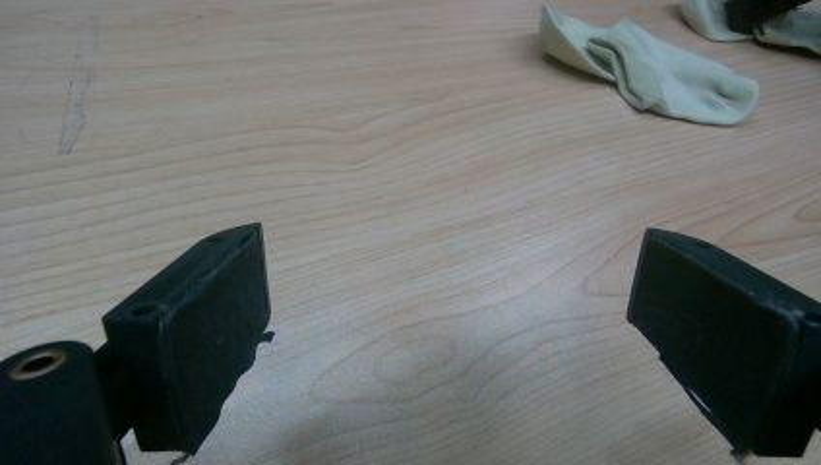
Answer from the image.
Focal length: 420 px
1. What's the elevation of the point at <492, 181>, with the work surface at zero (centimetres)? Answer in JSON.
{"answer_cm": 0.0}
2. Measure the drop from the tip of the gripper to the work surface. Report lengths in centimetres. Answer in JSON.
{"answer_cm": 3.2}
